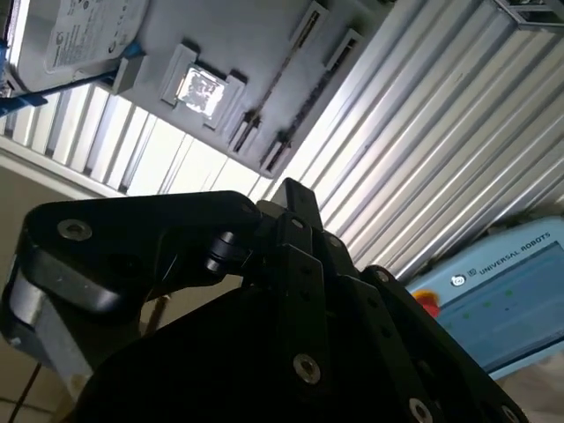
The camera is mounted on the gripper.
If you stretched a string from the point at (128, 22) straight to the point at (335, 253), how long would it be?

The 3D distance between the point at (128, 22) and the point at (335, 253) comes to 10 inches.

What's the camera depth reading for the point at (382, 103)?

The point at (382, 103) appears at a camera distance of 13 inches.

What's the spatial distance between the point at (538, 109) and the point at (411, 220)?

The point at (538, 109) and the point at (411, 220) are 6 inches apart.

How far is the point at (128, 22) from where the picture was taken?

From the lens, the point at (128, 22) is about 10 inches away.

